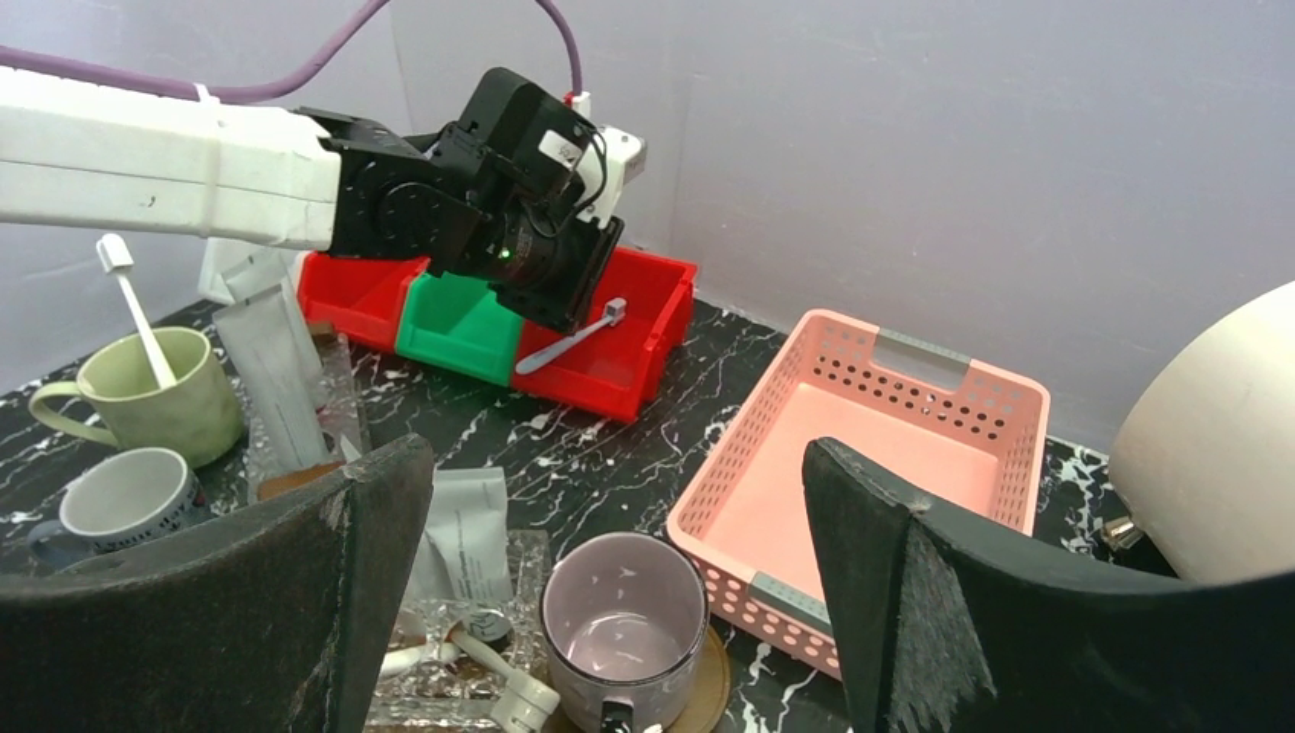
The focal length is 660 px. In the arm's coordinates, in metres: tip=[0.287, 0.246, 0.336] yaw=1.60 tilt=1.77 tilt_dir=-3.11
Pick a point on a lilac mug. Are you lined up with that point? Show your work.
Lilac mug: pixel (622, 603)
Going straight down, the gripper lands: below the picture
Error right in the picture ≈ 0.000 m
Error up in the picture ≈ 0.125 m
Picture right, in the arm's axes = (cos(yaw), sin(yaw)) = (cos(1.60), sin(1.60)) = (-0.029, 1.000)
Picture up, in the arm's axes = (-sin(yaw), cos(yaw)) = (-1.000, -0.029)
Move = error right × picture right + error up × picture up = 0.000 × (-0.029, 1.000) + 0.125 × (-1.000, -0.029) = (-0.125, -0.004) m
Target = tip + move = (0.287, 0.246) + (-0.125, -0.004) = (0.162, 0.242) m
Length of the move = √((-0.125)² + (-0.004)²) = 0.125 m
Lined up (within 0.02 m)? 0.125 ≥ 0.02, so no
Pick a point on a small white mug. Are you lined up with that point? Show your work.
Small white mug: pixel (132, 500)
Going straight down, the gripper lands: below the picture
Error right in the picture ≈ -0.324 m
Error up in the picture ≈ 0.182 m
Picture right, in the arm's axes = (cos(yaw), sin(yaw)) = (cos(1.60), sin(1.60)) = (-0.029, 1.000)
Picture up, in the arm's axes = (-sin(yaw), cos(yaw)) = (-1.000, -0.029)
Move = error right × picture right + error up × picture up = -0.324 × (-0.029, 1.000) + 0.182 × (-1.000, -0.029) = (-0.173, -0.329) m
Target = tip + move = (0.287, 0.246) + (-0.173, -0.329) = (0.114, -0.083) m
Length of the move = √((-0.173)² + (-0.329)²) = 0.372 m
Lined up (within 0.02 m)? 0.372 ≥ 0.02, so no
